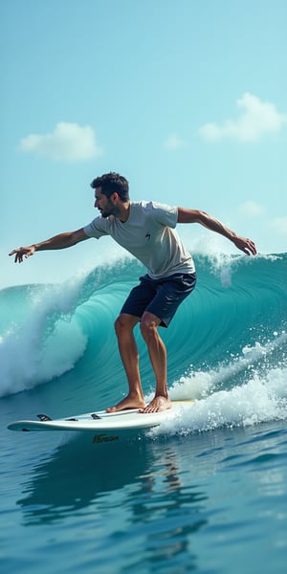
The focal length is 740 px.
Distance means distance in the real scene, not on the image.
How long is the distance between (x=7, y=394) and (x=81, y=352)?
1.95m

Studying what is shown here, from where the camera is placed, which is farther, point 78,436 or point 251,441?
point 78,436

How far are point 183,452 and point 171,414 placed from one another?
35.4 inches

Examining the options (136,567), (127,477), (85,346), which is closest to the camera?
(136,567)

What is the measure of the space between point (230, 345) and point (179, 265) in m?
4.62

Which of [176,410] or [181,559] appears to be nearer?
[181,559]

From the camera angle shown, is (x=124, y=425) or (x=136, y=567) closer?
(x=136, y=567)

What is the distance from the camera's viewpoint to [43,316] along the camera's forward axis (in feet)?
46.8

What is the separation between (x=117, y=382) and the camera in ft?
35.5

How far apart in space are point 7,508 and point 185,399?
133 inches

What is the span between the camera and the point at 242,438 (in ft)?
16.8

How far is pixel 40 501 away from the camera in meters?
4.40

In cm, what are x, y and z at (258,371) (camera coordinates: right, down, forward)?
(124, 91, 794)

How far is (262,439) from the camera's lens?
16.1 feet

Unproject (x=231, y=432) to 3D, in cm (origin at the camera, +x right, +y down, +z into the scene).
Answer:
(65, 108, 548)

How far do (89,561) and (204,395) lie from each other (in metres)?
4.76

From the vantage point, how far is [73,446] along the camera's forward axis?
623 centimetres

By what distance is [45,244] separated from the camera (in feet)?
21.7

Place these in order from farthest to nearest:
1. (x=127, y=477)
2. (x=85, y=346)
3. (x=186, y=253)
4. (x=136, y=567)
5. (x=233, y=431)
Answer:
1. (x=85, y=346)
2. (x=186, y=253)
3. (x=233, y=431)
4. (x=127, y=477)
5. (x=136, y=567)

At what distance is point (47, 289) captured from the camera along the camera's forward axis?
14.4 m

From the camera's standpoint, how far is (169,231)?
632 cm

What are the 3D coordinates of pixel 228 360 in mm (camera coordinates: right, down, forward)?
(1121, 969, 9781)

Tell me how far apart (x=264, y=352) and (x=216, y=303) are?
4180 mm
